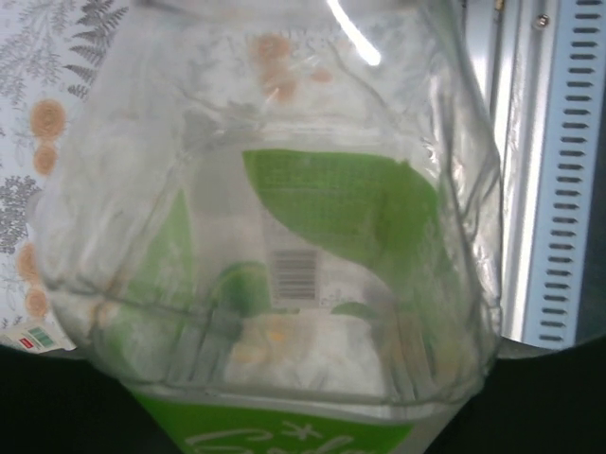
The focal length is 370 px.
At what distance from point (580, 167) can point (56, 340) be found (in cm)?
50.9

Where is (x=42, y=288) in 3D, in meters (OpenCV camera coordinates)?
(-0.265, 0.062, 0.379)

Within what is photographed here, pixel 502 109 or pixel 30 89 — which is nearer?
pixel 502 109

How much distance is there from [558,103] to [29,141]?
1.621 ft

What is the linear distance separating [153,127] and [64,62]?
101mm

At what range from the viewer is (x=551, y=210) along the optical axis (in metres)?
0.31

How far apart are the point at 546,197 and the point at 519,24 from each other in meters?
0.15

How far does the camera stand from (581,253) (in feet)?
1.00

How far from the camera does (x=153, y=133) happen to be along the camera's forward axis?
42.0 centimetres

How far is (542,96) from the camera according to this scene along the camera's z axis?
11.99 inches

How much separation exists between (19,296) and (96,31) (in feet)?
0.92

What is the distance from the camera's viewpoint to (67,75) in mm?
366

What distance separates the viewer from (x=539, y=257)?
31.0 cm

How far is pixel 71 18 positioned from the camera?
36.3 centimetres

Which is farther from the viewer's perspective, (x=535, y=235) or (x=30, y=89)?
(x=30, y=89)

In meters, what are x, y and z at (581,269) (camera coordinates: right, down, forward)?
(0.235, 0.034, 0.306)

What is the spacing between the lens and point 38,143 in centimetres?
37.3

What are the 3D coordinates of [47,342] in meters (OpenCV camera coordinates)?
(-0.246, 0.113, 0.360)

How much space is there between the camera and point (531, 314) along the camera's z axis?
313mm

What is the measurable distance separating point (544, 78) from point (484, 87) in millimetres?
48
